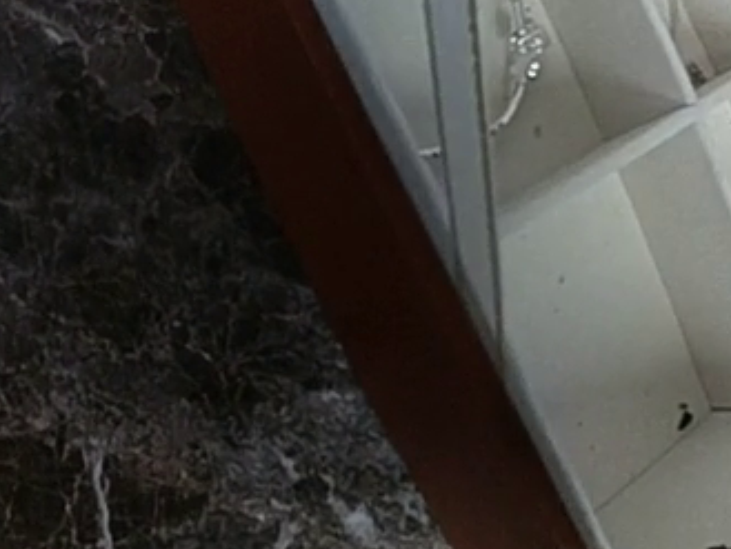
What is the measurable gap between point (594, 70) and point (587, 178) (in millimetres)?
43

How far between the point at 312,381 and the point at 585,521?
0.070 m

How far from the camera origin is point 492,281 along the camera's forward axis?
105 millimetres

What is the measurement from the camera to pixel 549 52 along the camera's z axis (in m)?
0.186

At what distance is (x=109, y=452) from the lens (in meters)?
0.149

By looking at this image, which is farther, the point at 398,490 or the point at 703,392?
the point at 703,392

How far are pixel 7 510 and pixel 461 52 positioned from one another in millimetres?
126

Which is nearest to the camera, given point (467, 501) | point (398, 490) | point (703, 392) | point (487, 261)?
point (487, 261)

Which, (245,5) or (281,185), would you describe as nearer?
(245,5)

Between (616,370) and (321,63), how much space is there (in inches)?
4.67

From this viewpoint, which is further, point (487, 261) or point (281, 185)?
point (281, 185)

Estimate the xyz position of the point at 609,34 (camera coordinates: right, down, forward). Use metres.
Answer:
(0.059, -0.058, 0.172)

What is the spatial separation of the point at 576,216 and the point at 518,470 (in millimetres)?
89

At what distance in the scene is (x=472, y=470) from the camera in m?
0.133

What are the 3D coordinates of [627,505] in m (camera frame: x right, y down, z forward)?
(0.063, 0.058, 0.174)

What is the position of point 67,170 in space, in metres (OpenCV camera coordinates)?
(-0.063, -0.021, 0.151)

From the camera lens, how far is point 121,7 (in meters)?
0.157

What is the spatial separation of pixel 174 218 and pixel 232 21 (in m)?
0.045

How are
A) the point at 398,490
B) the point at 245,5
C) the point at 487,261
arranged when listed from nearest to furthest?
the point at 487,261 → the point at 245,5 → the point at 398,490

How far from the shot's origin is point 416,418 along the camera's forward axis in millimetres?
147

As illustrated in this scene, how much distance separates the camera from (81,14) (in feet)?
0.505

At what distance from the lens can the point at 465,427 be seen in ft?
0.416

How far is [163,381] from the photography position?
0.154 meters
